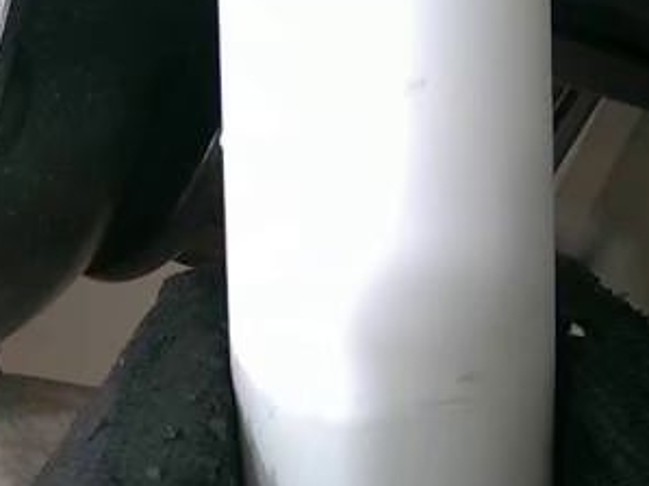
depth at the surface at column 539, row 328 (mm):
69
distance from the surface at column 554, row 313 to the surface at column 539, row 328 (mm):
4
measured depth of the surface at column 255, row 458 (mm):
68
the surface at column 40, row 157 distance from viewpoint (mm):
316
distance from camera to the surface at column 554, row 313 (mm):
72
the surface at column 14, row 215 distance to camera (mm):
320
